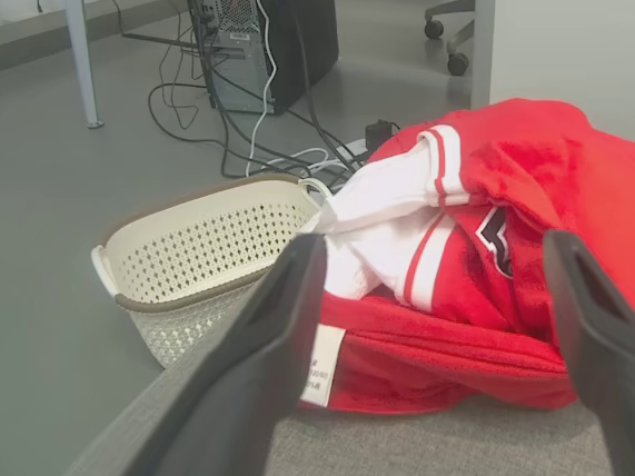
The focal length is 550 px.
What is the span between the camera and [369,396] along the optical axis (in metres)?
0.231

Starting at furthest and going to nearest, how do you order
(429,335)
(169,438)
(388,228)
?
(388,228) > (429,335) > (169,438)

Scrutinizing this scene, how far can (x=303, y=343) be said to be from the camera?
9.0 cm

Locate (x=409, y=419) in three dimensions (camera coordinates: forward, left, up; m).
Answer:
(0.230, -0.039, -0.077)

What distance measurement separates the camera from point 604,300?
3.07 inches

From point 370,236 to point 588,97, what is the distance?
542 mm

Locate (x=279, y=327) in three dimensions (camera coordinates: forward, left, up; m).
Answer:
(0.085, 0.005, -0.013)

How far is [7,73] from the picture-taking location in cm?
171.5

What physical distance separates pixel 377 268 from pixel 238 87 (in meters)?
1.087

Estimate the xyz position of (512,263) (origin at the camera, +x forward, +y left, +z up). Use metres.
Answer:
(0.198, -0.073, -0.010)

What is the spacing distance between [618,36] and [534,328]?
54.4 cm

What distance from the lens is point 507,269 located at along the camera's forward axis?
0.201m

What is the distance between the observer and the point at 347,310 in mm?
219

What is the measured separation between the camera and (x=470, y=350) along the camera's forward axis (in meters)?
0.192

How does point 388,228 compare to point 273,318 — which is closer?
point 273,318

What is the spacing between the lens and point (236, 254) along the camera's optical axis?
0.798m

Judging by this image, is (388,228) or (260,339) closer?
(260,339)

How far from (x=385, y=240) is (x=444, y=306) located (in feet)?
0.129

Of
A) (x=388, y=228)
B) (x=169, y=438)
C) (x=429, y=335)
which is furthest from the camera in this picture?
(x=388, y=228)

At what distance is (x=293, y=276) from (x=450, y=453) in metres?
0.153

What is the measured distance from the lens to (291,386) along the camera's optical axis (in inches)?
3.41
